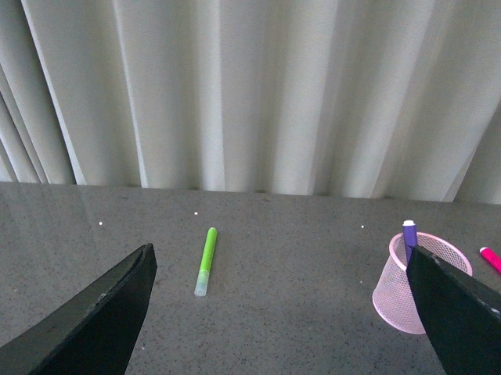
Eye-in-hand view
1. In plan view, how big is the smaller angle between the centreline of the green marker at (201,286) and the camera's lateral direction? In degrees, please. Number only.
88
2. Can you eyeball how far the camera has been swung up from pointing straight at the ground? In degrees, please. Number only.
59
